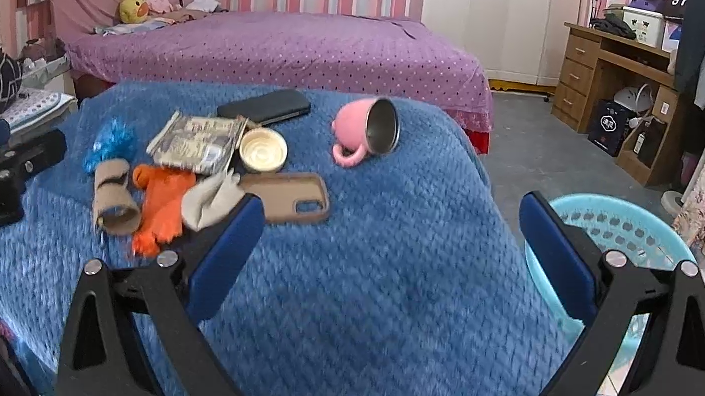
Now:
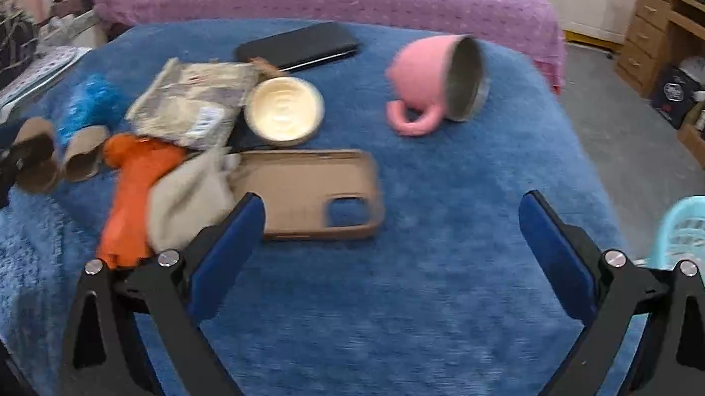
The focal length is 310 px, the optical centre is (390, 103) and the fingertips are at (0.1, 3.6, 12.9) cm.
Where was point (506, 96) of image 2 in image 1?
[417, 138]
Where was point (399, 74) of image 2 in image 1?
[338, 127]
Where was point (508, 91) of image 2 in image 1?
[420, 134]
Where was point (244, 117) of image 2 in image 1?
[236, 155]
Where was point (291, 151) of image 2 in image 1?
[269, 175]
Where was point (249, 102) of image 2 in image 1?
[239, 145]
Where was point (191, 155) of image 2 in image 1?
[203, 177]
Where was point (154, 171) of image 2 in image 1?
[176, 188]
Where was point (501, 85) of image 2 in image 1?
[414, 131]
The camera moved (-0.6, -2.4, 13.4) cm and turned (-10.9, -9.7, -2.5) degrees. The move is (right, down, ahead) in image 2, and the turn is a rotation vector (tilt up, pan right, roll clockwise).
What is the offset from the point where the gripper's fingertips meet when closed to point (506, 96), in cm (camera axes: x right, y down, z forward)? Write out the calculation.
Same point in image 1: (417, 138)
Lens distortion: too large to triangulate
Estimated depth ≈ 31.3 cm
Right of the camera ≈ 12.3 cm
Down from the camera ≈ -0.7 cm
Offset = (right, down, depth) − fingertips = (12.3, -0.7, 31.3) − (0.1, 3.6, 12.9) = (12.2, -4.3, 18.4) cm
Between the fingers? no
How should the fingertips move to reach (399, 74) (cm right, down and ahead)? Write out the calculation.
Same point in image 1: (338, 127)
Lens distortion: small
Without the rotation = (338, 127) rotated by (10.9, 9.7, 2.5) degrees = (391, 67)
Disparity in x = 391 − 399 = -8 px, too small to triangulate
Estimated depth ≈ 28.3 cm
Right of the camera = (x − centre x) × depth ÷ focal length = (399 − 390) × 28.3 ÷ 310 = 0.8 cm
Down from the camera = (y − centre y) × depth ÷ focal length = (74 − 103) × 28.3 ÷ 310 = -2.6 cm
Offset = (right, down, depth) − fingertips = (0.8, -2.6, 28.3) − (0.1, 3.6, 12.9) = (0.7, -6.2, 15.4) cm
Between the fingers? no
